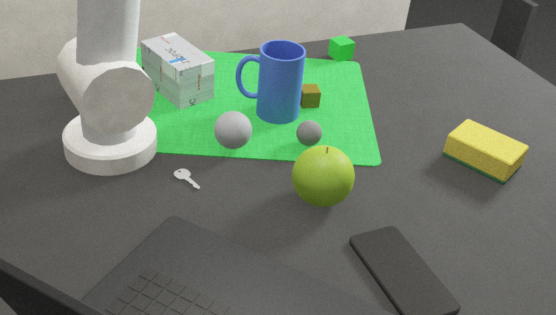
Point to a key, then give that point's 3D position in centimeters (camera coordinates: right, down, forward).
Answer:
[185,176], at (-12.9, 2.7, 85.6)

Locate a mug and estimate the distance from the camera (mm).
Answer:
[276,81], 936 mm

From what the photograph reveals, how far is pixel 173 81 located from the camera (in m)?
0.98

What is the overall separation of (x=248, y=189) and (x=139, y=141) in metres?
0.17

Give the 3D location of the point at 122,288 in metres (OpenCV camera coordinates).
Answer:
(-0.173, 0.145, 0.678)

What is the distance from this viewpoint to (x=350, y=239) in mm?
775

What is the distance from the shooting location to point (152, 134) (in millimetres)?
873

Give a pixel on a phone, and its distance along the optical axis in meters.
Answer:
(402, 273), 0.734 meters

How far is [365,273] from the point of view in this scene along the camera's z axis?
741mm

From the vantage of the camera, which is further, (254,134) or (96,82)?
(254,134)

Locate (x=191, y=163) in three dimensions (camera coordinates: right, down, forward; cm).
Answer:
(-12.6, 0.8, 88.8)

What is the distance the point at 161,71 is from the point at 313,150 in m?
0.33

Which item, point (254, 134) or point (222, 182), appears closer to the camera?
point (222, 182)

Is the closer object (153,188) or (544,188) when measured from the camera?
(153,188)

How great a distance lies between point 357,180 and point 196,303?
0.32 m

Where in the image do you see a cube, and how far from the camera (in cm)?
[341, 48], 115.6 cm

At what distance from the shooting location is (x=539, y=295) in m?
0.73

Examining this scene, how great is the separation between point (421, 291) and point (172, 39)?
1.934 feet

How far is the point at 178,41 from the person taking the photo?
103.0 centimetres

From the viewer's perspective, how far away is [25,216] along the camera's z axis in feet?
2.54

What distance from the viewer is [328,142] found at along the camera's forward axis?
3.126ft
